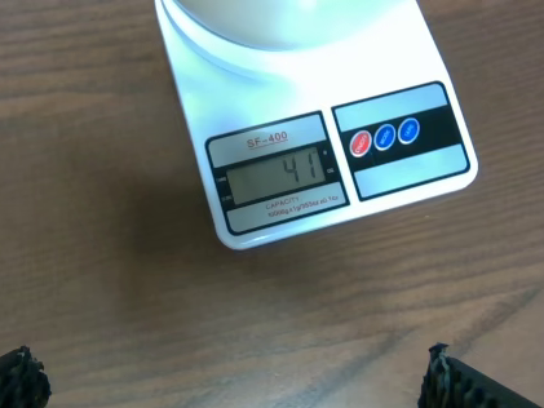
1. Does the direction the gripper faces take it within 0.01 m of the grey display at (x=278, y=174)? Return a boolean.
false
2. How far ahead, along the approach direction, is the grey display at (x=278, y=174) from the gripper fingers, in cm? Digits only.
15
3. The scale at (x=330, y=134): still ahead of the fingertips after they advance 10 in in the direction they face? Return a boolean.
false
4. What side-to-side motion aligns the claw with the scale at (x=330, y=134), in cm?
5 right
